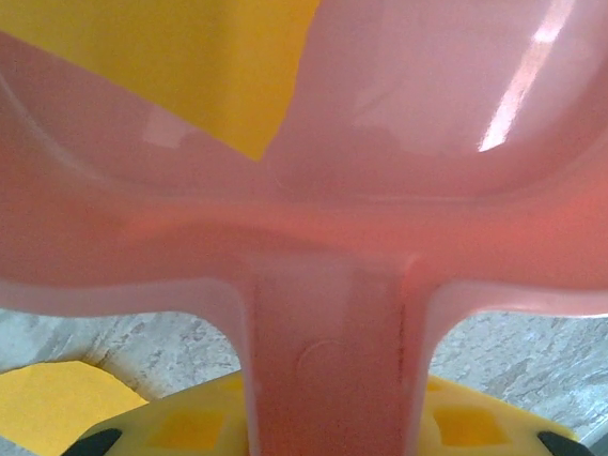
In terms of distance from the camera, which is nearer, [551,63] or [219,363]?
[551,63]

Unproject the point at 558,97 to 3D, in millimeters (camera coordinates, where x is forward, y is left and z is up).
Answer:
(81, -51, 26)

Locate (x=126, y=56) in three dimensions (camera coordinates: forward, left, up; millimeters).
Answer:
(81, 34, 33)

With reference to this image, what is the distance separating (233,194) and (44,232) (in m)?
0.03

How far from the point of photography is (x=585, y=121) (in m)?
0.08

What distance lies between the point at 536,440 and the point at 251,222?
0.06m

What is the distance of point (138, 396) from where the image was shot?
133 mm

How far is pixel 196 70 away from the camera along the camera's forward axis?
0.267ft

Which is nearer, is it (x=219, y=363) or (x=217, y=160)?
(x=217, y=160)

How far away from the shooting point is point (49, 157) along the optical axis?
0.274 ft

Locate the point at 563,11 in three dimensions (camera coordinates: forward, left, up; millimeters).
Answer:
(78, -50, 41)

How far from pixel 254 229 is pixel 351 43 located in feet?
0.13

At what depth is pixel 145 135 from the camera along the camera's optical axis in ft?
0.28

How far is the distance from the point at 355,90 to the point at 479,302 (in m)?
0.05

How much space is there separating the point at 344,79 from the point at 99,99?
0.158ft

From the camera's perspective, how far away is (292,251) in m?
0.06

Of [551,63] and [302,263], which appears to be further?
[551,63]

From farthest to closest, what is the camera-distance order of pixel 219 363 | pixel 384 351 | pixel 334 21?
1. pixel 219 363
2. pixel 334 21
3. pixel 384 351

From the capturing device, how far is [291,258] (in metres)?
0.06

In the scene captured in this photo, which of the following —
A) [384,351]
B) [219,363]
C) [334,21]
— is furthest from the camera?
[219,363]

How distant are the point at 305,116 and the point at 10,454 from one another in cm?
15.7

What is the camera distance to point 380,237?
2.74 inches

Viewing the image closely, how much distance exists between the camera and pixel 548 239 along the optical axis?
69mm
